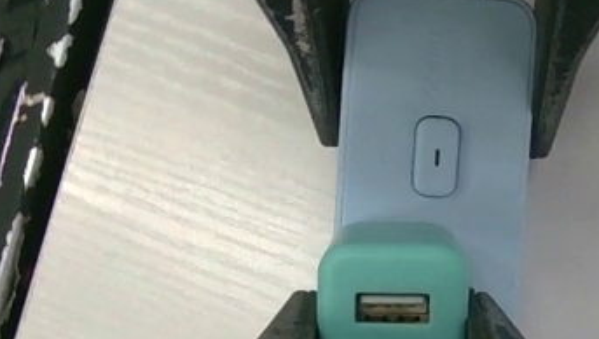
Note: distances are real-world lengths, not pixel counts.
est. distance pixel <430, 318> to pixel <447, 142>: 5.2 cm
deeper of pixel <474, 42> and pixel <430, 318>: pixel <474, 42>
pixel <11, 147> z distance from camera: 22.7 cm
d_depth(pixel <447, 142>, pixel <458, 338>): 4.1 cm
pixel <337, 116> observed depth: 18.6 cm
